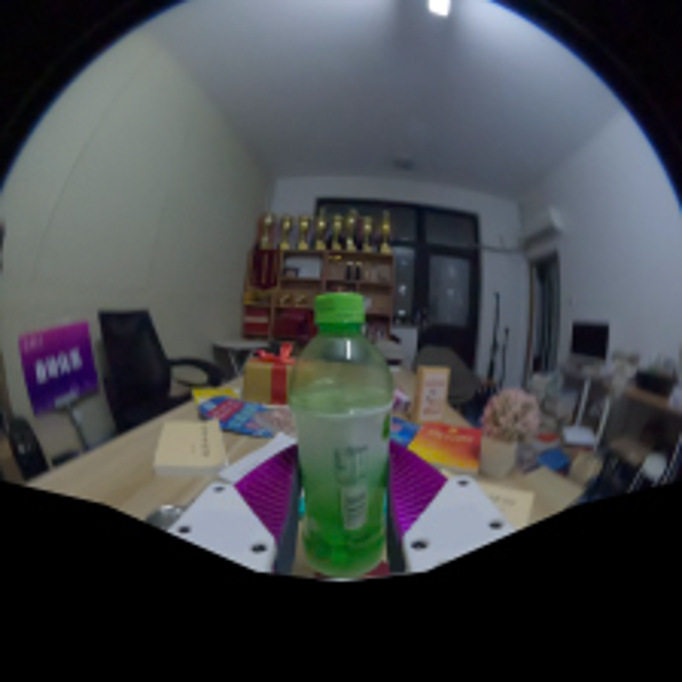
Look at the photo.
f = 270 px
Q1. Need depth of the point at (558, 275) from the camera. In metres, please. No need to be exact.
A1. About 2.31 metres from the camera.

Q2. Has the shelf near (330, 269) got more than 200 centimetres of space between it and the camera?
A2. yep

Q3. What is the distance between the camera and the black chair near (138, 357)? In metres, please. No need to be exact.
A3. I'd say 1.10 metres.

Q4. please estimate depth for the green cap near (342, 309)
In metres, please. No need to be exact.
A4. It's 0.11 metres away.

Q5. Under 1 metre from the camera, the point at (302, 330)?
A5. nope

